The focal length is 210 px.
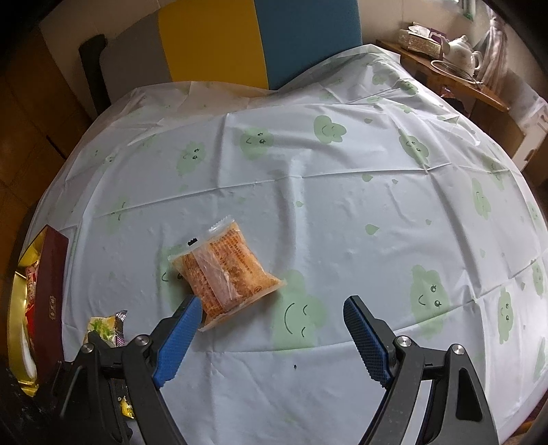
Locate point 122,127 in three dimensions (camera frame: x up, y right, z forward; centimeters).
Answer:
(32.2, -43.0, 42.6)

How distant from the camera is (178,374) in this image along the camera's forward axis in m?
0.14

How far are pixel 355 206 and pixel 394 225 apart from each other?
43 millimetres

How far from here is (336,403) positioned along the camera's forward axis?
4.71 inches

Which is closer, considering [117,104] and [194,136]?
[194,136]

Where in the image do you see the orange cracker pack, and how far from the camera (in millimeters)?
[226, 270], 161 millimeters

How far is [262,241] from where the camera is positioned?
0.19 m

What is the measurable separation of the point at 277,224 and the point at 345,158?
0.387 feet

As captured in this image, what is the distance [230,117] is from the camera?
29.1 cm

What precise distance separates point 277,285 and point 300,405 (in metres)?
0.10

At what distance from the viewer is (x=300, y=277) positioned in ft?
0.57

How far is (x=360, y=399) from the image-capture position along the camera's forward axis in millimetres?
118

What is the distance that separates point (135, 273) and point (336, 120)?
1.073 ft

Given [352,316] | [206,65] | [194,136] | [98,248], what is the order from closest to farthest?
[352,316], [98,248], [194,136], [206,65]

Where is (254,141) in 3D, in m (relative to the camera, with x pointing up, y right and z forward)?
(0.129, -0.022, 0.255)

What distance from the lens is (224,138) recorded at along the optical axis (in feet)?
0.88

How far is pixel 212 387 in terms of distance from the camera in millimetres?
136

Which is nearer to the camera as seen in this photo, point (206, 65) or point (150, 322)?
point (150, 322)
